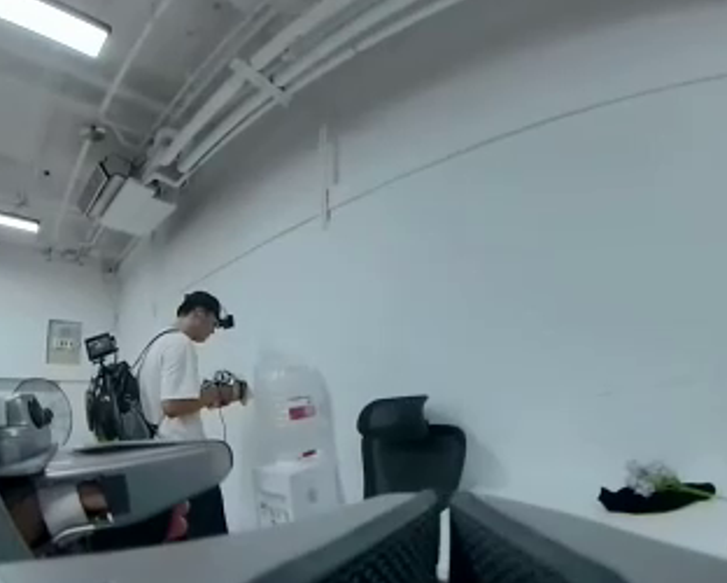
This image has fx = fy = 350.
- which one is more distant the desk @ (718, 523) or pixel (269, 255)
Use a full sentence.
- As for the desk @ (718, 523) and pixel (269, 255), the farther away is pixel (269, 255).
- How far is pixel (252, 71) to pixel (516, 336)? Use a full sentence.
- The 3D distance between pixel (252, 71) and pixel (516, 336) comes to 6.0 ft.
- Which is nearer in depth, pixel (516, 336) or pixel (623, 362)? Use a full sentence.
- Measured from the camera, the closer of pixel (516, 336) and pixel (623, 362) is pixel (623, 362).
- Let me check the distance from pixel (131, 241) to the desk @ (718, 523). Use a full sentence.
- Taking depth into account, pixel (131, 241) and the desk @ (718, 523) are 17.6 ft apart.
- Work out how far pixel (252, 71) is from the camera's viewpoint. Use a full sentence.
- The z-distance from the camera to pixel (252, 71) is 5.6 ft.
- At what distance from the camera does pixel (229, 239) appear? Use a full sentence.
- From where the picture was taken, pixel (229, 239) is about 8.7 ft away.
